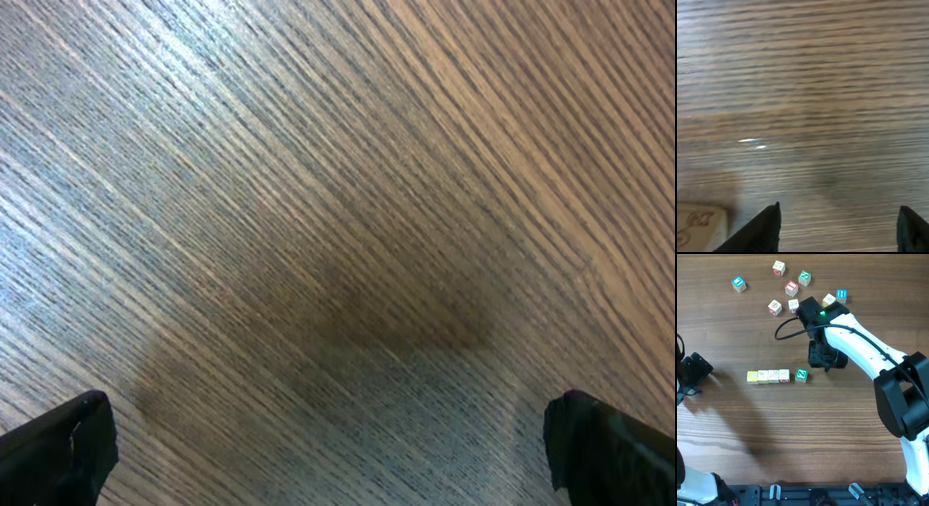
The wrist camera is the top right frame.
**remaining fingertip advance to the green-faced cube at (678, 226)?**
~0.4 inches

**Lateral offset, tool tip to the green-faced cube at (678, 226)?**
left by 3.0 inches

